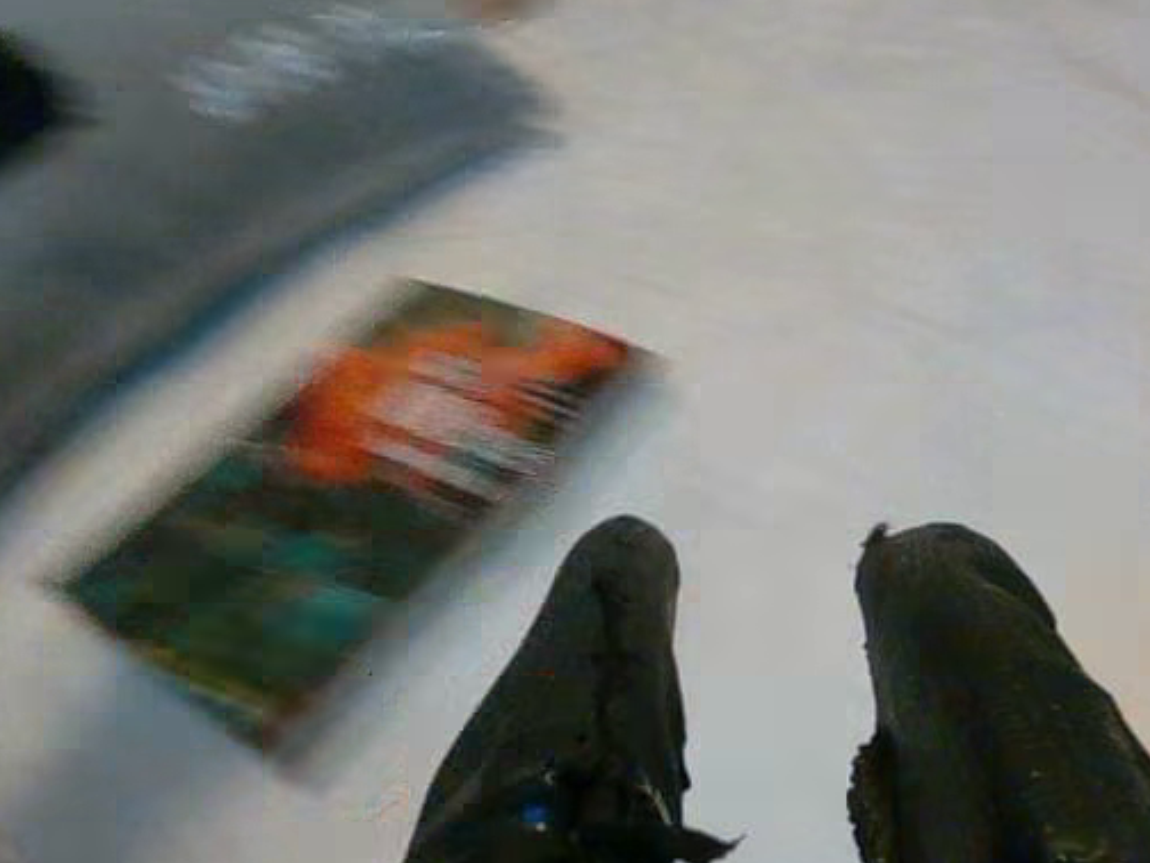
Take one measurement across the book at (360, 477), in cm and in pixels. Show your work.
Actual size ≈ 20.5 cm
Opposite edges: (162, 672), (530, 310)
Size in the image = √((530 - 162)² + (672 - 310)²) = 516 px
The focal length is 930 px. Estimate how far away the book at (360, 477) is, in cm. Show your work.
Distance from the camera = focal length × actual size / size in the image = 930 × 20.5 / 516 = 36.9 cm
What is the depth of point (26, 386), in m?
0.39
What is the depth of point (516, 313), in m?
0.42
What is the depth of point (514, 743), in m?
0.07
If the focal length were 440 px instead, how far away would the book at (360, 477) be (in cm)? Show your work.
Distance from the camera = focal length × actual size / size in the image = 440 × 20.5 / 516 = 17.5 cm
